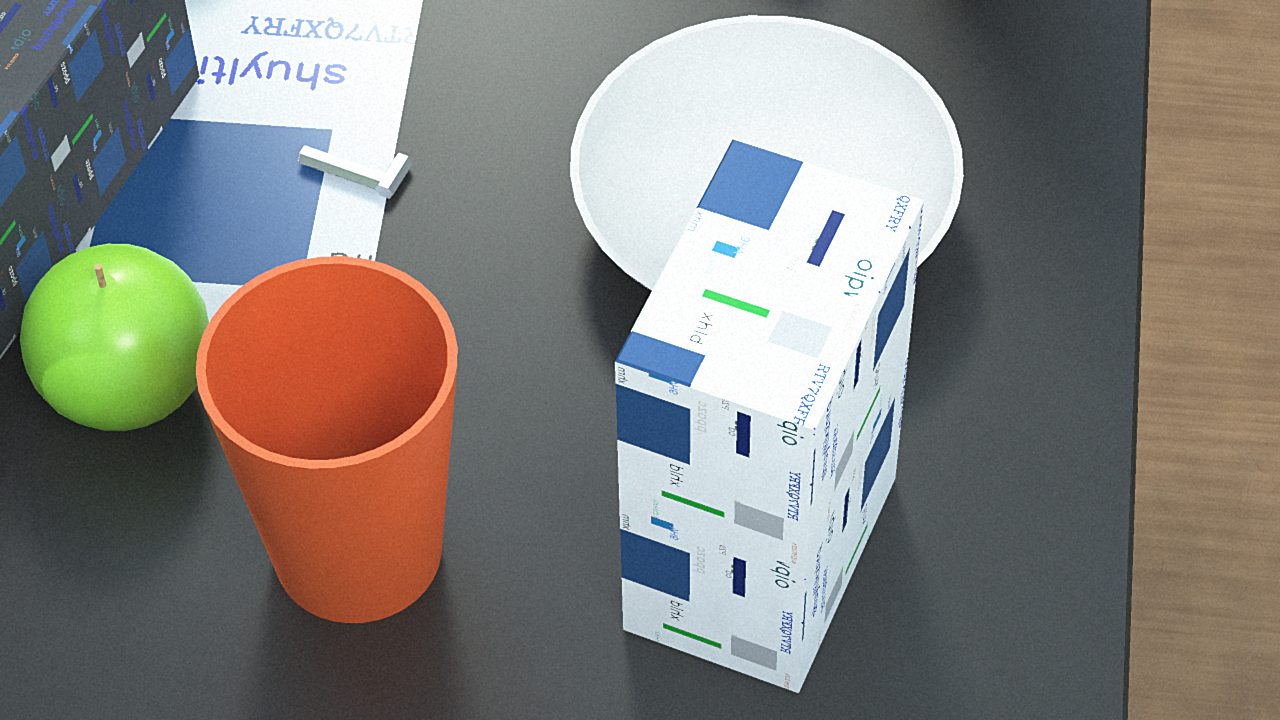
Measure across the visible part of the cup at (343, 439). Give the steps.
Actual size ≈ 7.5 cm
Edge pixels: (214, 428), (449, 448)
Size in the image = √((449 - 214)² + (448 - 428)²) = 236 px
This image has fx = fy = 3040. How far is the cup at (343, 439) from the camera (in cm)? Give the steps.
Depth = focal length × actual size / size in the image = 3040 × 7.5 / 236 = 96.6 cm
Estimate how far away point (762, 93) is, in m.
1.135
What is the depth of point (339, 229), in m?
1.111
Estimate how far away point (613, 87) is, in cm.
111.3
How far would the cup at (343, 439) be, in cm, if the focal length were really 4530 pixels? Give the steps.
Depth = focal length × actual size / size in the image = 4530 × 7.5 / 236 = 144.0 cm
